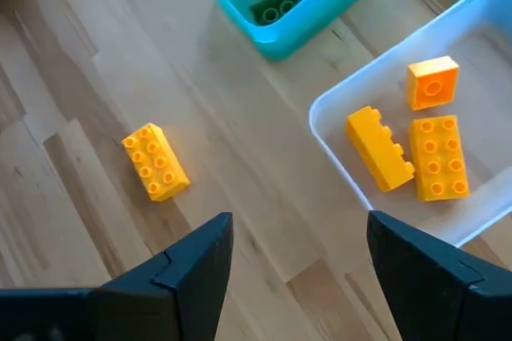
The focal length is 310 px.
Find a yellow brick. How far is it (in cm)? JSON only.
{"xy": [442, 183], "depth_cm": 23.0}
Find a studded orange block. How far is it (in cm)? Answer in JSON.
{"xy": [161, 174], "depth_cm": 26.7}
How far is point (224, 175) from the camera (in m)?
0.279
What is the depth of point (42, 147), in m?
0.311
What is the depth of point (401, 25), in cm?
27.8
